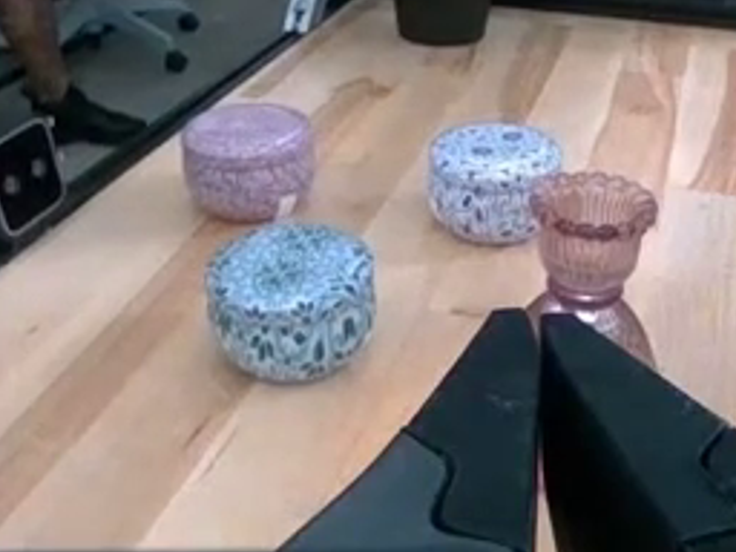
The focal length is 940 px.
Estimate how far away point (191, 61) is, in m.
3.042
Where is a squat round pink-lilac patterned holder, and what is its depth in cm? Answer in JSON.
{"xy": [248, 145], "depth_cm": 43.4}
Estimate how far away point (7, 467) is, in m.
0.308
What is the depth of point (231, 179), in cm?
43.2
